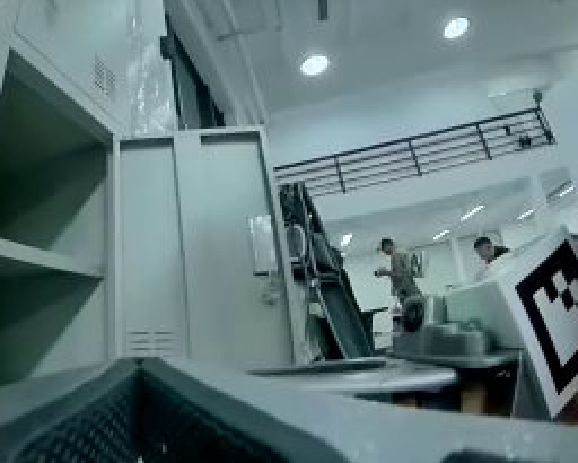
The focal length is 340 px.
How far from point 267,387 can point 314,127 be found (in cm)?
694.4

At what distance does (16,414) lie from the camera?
58 millimetres

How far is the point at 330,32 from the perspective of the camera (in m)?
5.190

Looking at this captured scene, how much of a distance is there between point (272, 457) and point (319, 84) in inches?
265.15

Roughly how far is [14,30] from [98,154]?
0.295m

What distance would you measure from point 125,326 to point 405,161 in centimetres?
692.9

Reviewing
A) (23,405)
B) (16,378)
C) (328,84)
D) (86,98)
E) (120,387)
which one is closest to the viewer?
(23,405)

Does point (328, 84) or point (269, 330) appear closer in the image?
point (269, 330)

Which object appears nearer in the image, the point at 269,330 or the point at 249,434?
the point at 249,434

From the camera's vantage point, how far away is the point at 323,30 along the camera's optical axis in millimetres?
5117

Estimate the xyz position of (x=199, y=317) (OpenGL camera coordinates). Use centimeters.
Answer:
(-11.9, -12.4, -47.5)

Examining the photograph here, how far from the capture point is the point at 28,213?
53.0 centimetres

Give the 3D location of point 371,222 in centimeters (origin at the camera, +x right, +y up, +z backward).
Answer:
(155.9, 15.8, -694.7)

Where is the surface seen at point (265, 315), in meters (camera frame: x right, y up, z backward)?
(-0.030, -0.121, -0.512)

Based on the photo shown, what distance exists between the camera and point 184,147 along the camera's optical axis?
0.528 m

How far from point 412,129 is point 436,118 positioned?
562 mm

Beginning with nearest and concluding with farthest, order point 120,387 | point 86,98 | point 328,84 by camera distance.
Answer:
point 120,387, point 86,98, point 328,84

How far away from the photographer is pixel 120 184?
1.620 ft

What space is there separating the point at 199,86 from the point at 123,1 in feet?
15.226

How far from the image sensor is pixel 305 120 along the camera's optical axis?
674.2 cm

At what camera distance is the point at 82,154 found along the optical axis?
544 mm

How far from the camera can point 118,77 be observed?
1.768ft

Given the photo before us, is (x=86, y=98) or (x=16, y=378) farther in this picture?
(x=16, y=378)
